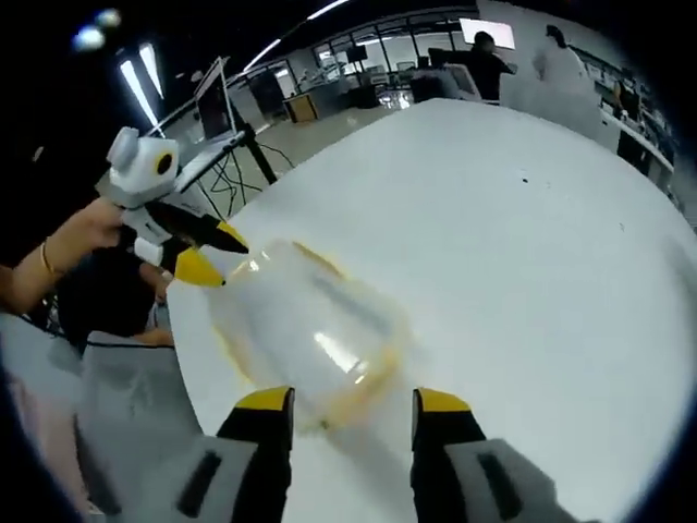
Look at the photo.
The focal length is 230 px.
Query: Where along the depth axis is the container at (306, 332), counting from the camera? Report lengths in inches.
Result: 9.5 in
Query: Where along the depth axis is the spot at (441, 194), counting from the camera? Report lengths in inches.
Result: 12.3 in
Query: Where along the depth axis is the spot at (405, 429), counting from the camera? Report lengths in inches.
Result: 6.1 in
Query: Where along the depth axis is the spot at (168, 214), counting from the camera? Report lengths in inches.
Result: 7.8 in
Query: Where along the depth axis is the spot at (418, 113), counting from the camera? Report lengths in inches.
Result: 23.9 in
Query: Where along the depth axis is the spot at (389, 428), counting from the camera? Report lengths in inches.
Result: 6.3 in
